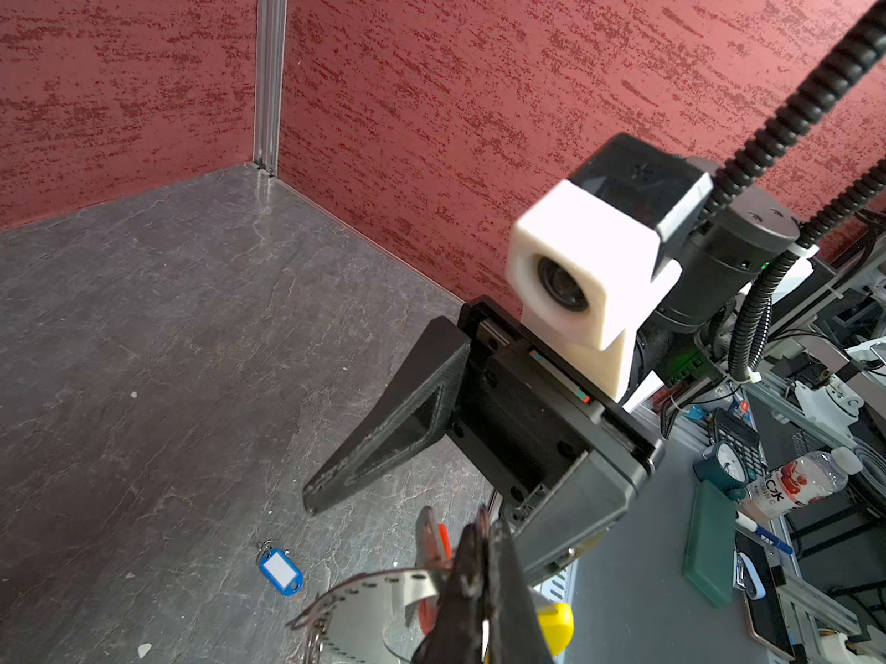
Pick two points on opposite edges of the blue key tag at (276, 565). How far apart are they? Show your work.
Physical size ≈ 5.5 cm
Edges: (262, 549), (299, 591)
Size in the image = √((299 - 262)² + (591 - 549)²) = 56 px
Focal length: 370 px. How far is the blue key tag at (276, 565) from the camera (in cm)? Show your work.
Distance = focal length · physical size / size in the image = 370 · 5.5 / 56 = 36.3 cm
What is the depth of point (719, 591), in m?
0.557
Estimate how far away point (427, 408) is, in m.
0.171
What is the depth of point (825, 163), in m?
0.531
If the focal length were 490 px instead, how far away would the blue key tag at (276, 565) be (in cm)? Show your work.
Distance = focal length · physical size / size in the image = 490 · 5.5 / 56 = 48.1 cm
